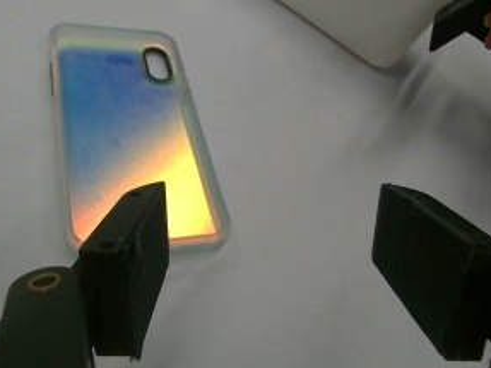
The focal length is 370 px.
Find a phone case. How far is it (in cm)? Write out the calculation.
Pixel: (129, 130)
Opposite edges: (60, 143), (199, 128)
Span in pixels = sqrt((199 - 60)**2 + (143 - 128)**2) = 140 px
Actual span ~ 7.5 cm
Distance = focal length * actual span / span in pixels = 370 * 7.5 / 140 = 19.8 cm
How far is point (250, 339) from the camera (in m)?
0.163
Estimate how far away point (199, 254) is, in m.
0.176
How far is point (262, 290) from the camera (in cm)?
17.8
